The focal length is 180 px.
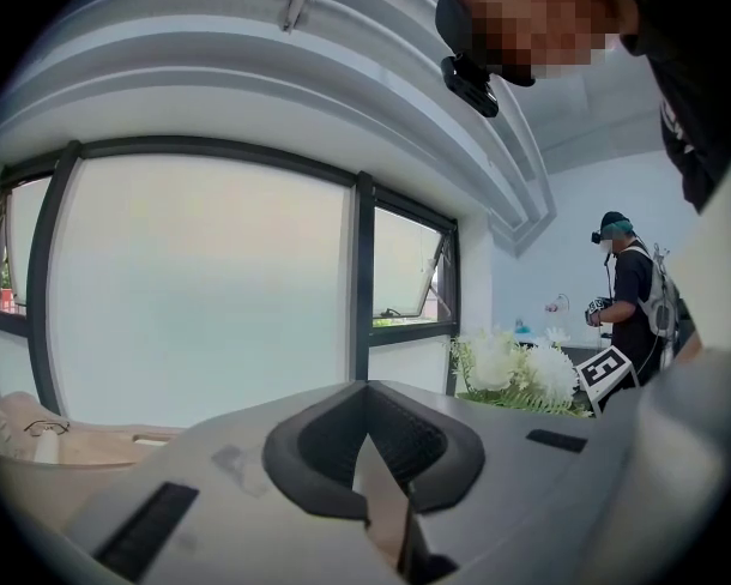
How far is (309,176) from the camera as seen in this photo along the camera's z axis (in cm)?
82.0

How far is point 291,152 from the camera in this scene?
0.699 metres

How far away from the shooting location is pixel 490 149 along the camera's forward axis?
2.581 feet

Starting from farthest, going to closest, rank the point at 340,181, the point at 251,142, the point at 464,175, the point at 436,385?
the point at 436,385 → the point at 464,175 → the point at 340,181 → the point at 251,142

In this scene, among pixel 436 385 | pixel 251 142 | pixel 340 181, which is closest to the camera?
pixel 251 142

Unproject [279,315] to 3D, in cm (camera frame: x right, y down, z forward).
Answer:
(-37.5, 10.3, 74.4)

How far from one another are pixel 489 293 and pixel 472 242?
410mm

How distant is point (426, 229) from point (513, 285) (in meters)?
1.191

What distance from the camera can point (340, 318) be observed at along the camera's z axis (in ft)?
2.976

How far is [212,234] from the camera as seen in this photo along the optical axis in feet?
1.942

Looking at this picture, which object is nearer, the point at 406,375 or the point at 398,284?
the point at 406,375

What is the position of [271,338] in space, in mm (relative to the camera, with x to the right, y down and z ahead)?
(-406, 201, 719)

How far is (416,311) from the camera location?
1411mm

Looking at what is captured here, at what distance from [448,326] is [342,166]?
4.158ft

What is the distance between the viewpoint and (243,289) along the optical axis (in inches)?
26.17

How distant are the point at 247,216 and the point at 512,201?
2.044 m

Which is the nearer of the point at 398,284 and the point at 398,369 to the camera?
the point at 398,369

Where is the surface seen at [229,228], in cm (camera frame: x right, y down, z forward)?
(-57.0, -27.0, 63.0)

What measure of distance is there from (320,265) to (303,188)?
405 millimetres

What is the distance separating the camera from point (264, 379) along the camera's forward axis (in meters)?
0.689

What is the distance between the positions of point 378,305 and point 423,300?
0.494 meters

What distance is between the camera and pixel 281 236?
75.5cm
